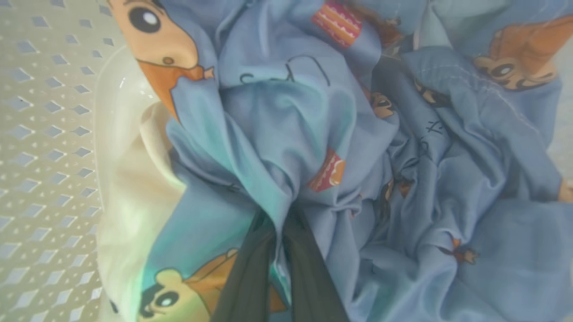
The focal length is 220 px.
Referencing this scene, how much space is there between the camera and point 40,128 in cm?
11.7

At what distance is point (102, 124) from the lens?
0.146 m

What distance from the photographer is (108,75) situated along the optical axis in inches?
5.51

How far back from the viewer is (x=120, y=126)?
0.149m

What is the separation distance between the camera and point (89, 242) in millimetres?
141

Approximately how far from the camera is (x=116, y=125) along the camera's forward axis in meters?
0.149

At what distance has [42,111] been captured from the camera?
11.7cm

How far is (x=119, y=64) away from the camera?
5.53 inches
